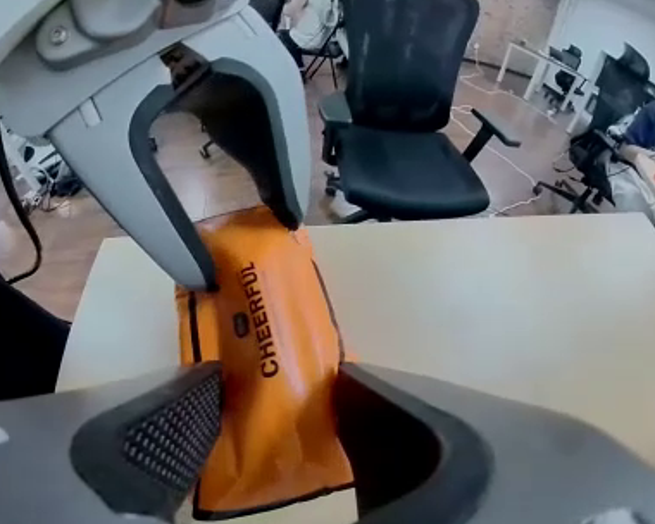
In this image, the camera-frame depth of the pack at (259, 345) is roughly 11.0 centimetres.
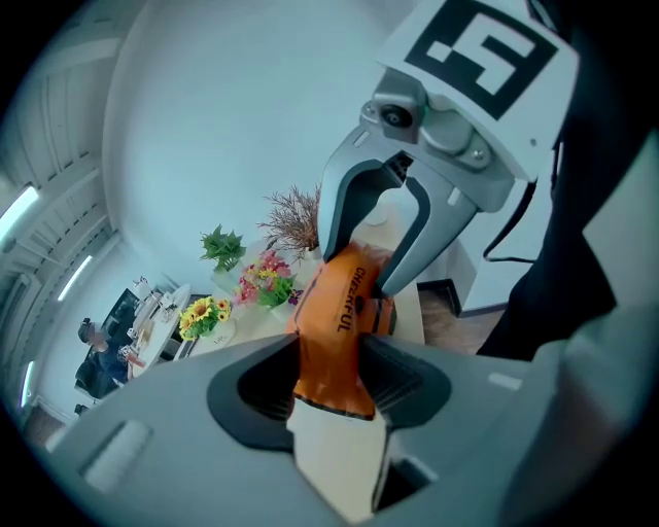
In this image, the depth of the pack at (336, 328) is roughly 10.4 centimetres.
